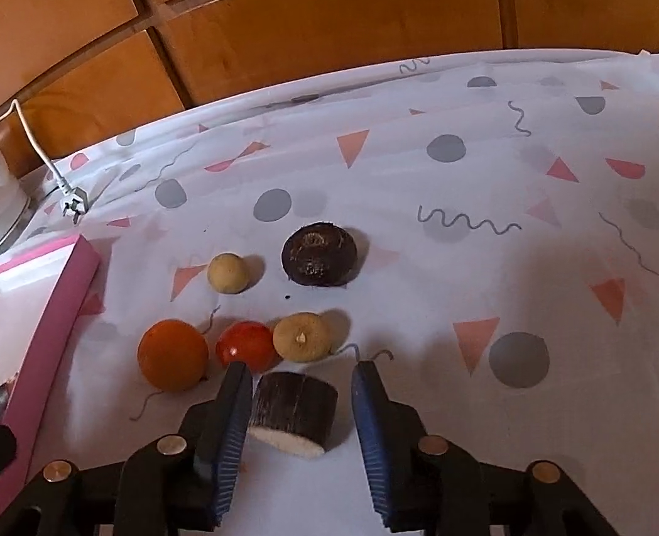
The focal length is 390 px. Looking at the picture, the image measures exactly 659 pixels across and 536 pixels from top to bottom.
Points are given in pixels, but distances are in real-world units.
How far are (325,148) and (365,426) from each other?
0.756 feet

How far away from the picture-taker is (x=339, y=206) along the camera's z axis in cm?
26.8

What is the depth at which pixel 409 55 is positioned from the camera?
1.210 feet

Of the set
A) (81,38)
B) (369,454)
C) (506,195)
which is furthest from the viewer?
(81,38)

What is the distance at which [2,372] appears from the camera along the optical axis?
8.71 inches

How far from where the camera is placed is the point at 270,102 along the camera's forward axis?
38.9cm

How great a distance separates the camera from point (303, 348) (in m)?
0.18

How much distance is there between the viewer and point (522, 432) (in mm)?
139

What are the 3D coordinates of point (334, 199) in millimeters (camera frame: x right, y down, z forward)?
(4, -49, 274)

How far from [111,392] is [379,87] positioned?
1.160 feet

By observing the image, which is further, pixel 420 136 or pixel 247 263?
pixel 420 136

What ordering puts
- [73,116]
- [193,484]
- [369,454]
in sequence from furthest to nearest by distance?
1. [73,116]
2. [369,454]
3. [193,484]

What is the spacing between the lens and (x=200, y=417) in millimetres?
86

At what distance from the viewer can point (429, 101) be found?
1.080 feet

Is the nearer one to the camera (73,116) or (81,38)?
(81,38)

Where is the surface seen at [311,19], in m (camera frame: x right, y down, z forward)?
(-0.014, -0.260, 0.345)

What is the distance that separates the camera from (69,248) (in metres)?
0.28

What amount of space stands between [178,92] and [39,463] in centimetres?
41.2

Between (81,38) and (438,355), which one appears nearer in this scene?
(438,355)

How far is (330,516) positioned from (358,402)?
69 millimetres

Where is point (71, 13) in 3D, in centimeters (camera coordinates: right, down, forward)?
(-29.9, -30.6, 30.7)

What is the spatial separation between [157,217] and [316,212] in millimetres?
145

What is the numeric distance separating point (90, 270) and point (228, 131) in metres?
0.20
